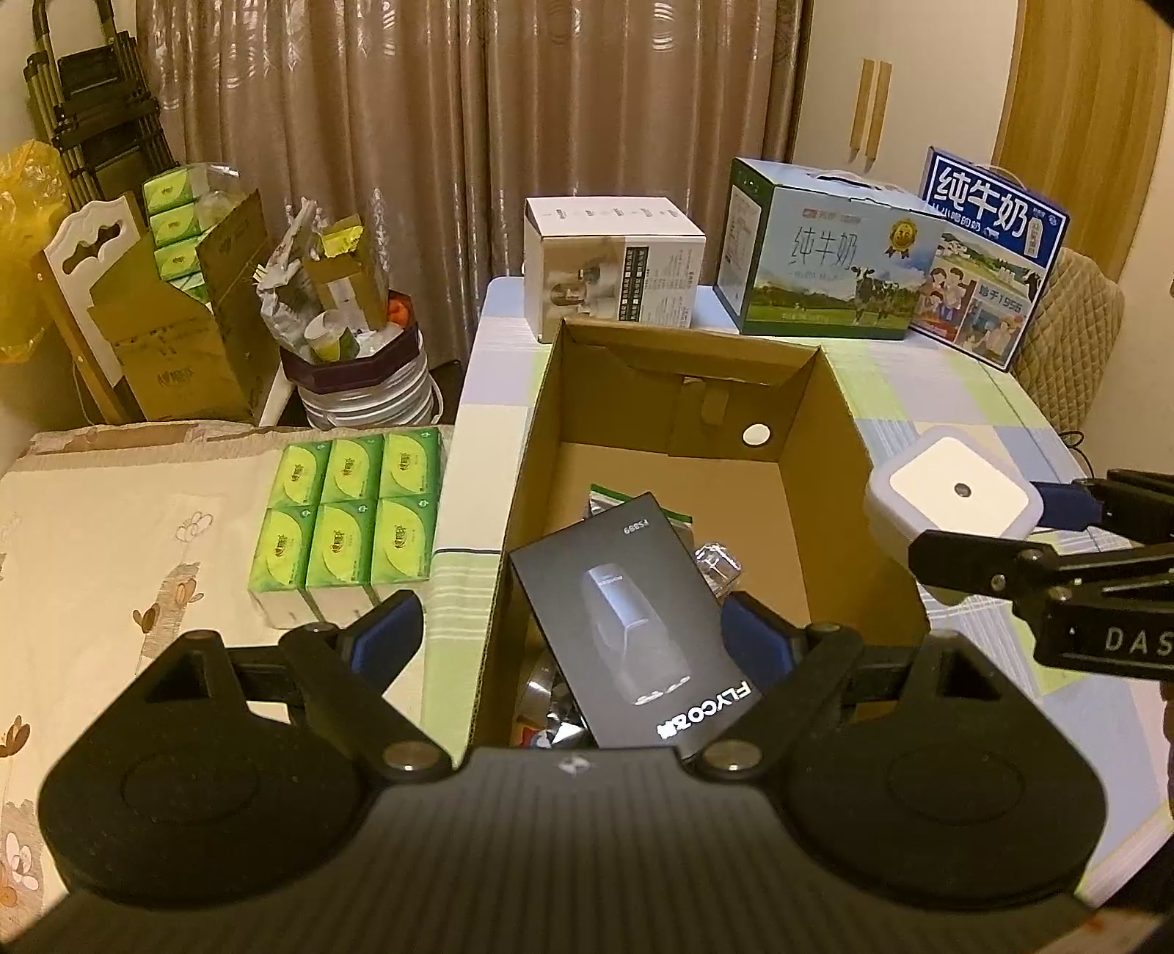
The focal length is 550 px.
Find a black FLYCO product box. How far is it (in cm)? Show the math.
Pixel: (625, 607)
Edge pixels: (563, 672), (714, 598)
Size in pixels = sqrt((714 - 563)^2 + (672 - 598)^2) = 168 px
True size ≈ 7.5 cm
Depth = focal length * true size / size in pixels = 550 * 7.5 / 168 = 24.6 cm
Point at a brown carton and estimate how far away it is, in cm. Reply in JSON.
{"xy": [637, 409], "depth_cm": 45.9}
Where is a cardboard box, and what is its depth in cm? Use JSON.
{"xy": [601, 256], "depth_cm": 54.5}
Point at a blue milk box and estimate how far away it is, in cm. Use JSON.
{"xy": [821, 253], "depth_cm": 57.3}
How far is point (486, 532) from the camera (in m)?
0.422
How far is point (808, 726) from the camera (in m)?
0.066
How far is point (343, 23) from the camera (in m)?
0.991
